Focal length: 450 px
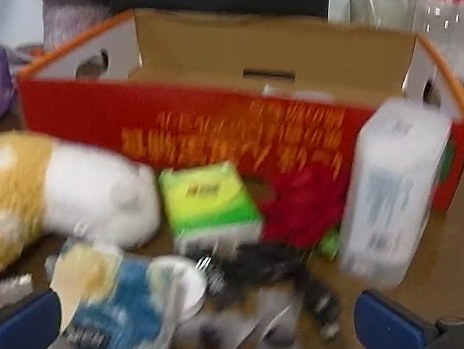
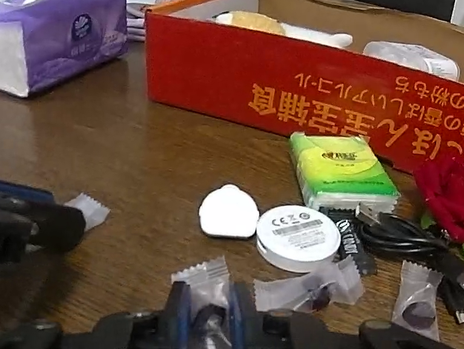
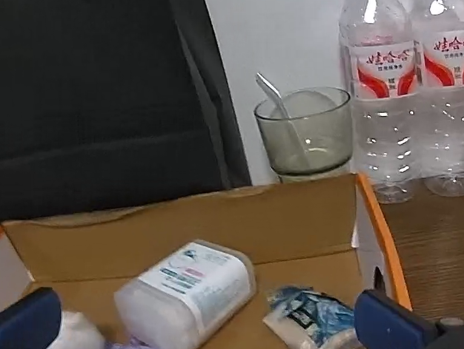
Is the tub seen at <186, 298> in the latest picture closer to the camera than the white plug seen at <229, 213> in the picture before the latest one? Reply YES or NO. NO.
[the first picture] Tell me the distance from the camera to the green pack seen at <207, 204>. 26.3 centimeters.
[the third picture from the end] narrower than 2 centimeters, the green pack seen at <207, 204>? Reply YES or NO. NO.
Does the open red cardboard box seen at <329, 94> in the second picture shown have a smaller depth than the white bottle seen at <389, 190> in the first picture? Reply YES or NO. NO.
